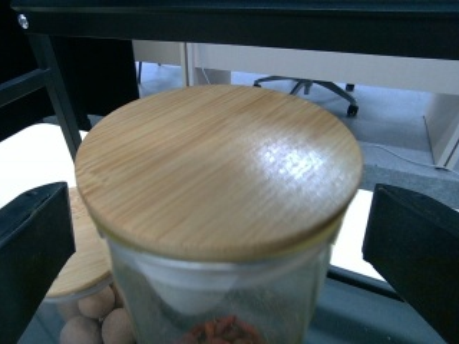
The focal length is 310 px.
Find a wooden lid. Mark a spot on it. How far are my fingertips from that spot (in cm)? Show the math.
Where the fingertips would meet: pixel (211, 196), depth ~ 11.2 cm
Wooden lid: pixel (218, 166), depth ~ 6.8 cm
Ahead = object depth - fingertip depth = 6.8 - 11.2 = -4.4 cm
Right of the fingertips ~ -0.2 cm
Down from the fingertips ~ -1.0 cm
Distance = sqrt(ahead**2 + right**2 + down**2) = sqrt((-4.4)**2 + (-0.2)**2 + (-1.0)**2) = 4.5 cm
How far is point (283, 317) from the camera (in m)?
0.07
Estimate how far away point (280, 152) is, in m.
0.07
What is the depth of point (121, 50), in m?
1.29
